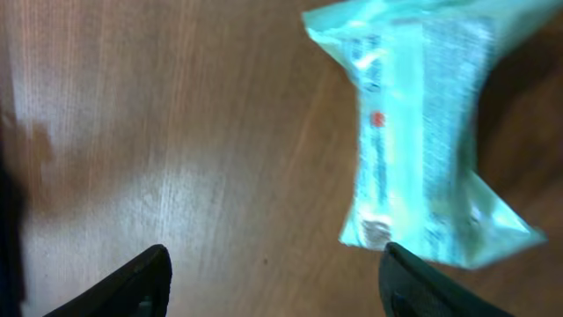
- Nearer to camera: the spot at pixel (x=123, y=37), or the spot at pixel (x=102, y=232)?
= spot at pixel (x=123, y=37)
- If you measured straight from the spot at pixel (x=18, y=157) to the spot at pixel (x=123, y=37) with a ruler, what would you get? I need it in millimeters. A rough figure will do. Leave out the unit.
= 137
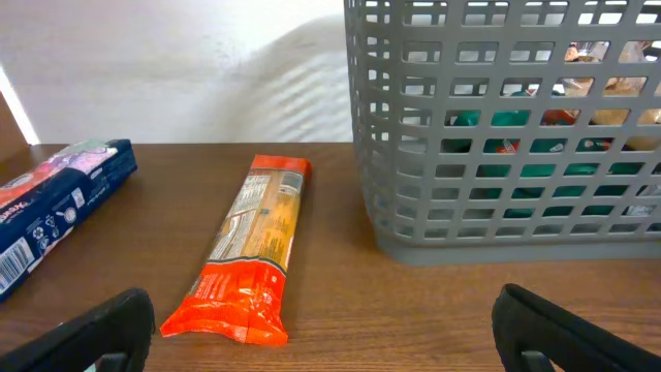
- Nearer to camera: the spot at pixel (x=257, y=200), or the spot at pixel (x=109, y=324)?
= spot at pixel (x=109, y=324)
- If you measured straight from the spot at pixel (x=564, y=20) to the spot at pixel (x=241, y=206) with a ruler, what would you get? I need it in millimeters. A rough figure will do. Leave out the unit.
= 328
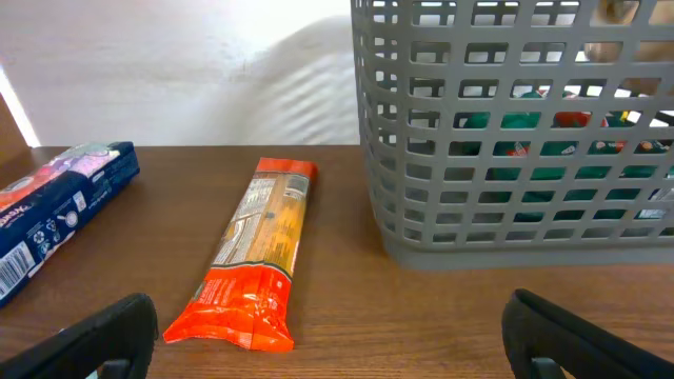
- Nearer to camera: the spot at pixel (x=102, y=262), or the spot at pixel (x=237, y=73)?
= spot at pixel (x=102, y=262)
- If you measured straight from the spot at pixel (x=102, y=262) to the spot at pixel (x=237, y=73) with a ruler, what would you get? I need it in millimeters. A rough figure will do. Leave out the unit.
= 349
